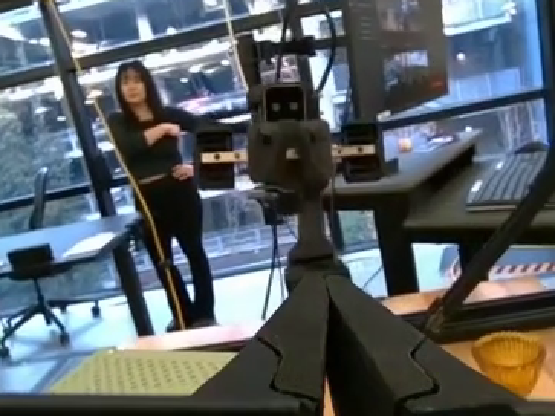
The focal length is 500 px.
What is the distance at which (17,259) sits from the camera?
2.028m

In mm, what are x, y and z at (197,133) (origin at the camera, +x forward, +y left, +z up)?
(489, 78, 73)

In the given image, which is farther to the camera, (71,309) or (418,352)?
(71,309)

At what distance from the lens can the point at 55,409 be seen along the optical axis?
0.035 m

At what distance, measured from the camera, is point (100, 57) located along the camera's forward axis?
3.348 m

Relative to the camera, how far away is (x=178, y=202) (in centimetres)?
263.3

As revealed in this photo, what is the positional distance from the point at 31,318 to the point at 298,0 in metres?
2.872

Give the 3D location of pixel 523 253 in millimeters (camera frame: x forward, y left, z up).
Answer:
(957, -478, -88)

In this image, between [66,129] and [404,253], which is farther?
[66,129]

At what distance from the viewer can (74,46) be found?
131.22 inches

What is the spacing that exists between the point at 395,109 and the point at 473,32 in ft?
8.450

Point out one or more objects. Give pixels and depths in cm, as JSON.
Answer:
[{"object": "person", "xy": [156, 193], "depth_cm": 259.7}]

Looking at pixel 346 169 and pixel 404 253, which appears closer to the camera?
pixel 346 169

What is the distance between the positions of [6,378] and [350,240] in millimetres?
2283

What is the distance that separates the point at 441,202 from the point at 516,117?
2802 millimetres

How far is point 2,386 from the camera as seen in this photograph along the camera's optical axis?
2.714 metres

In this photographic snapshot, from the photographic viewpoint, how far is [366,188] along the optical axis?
108.8 cm

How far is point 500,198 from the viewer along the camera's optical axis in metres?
1.016
